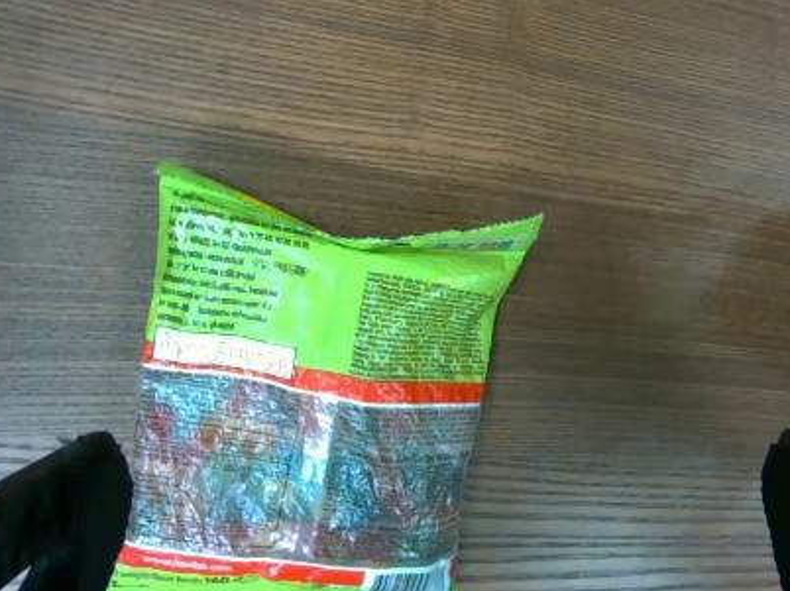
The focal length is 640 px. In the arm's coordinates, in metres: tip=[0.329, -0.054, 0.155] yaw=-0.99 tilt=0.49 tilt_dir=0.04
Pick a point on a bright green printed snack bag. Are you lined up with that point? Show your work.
Bright green printed snack bag: pixel (319, 330)
Going straight down, the gripper lands at: (342, 320)
Error right in the image ≈ -0.009 m
Error up in the image ≈ -0.004 m
Image right, in the arm's axes = (cos(yaw), sin(yaw)) = (cos(-0.99), sin(-0.99)) = (0.549, -0.836)
Image up, in the arm's axes = (-sin(yaw), cos(yaw)) = (0.836, 0.549)
Move = error right · image right + error up · image up = -0.009 · (0.549, -0.836) + (-0.004) · (0.836, 0.549) = (-0.008, 0.005) m
Goal = tip + move = (0.329, -0.054) + (-0.008, 0.005) = (0.321, -0.049) m
Length of the move = √((-0.008)² + 0.005²) = 0.009 m
Lined up (within 0.02 m)? 0.009 < 0.02, so yes
